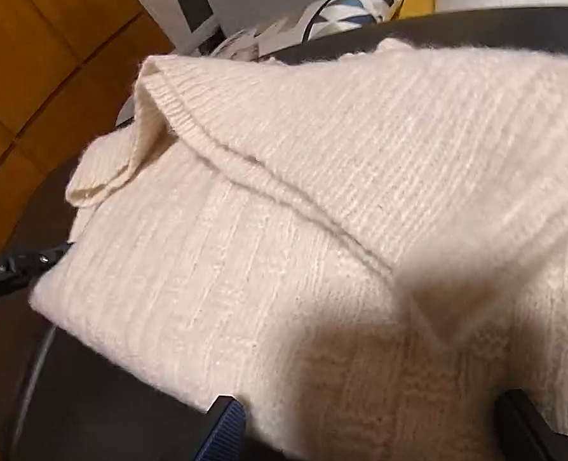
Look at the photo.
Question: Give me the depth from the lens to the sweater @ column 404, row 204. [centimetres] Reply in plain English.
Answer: It's roughly 12.8cm from the lens.

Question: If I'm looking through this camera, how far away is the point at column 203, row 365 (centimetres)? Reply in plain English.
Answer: Its depth is about 15.4cm.

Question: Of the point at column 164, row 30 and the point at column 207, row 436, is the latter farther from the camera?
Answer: No

